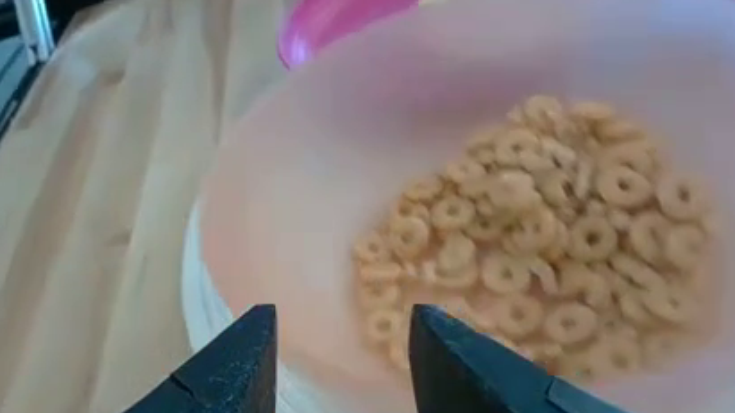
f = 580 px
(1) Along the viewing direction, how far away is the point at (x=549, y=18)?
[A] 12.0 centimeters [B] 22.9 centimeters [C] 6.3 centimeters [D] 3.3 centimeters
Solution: [B] 22.9 centimeters
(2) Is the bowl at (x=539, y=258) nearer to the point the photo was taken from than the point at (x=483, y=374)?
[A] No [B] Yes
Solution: [A] No
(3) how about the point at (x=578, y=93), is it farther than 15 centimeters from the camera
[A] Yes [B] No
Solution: [A] Yes
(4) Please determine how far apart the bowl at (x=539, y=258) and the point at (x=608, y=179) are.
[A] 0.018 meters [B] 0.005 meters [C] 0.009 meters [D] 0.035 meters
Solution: [D] 0.035 meters
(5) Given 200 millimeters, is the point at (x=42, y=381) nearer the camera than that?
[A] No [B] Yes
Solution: [A] No
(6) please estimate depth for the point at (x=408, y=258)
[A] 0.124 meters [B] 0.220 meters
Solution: [B] 0.220 meters
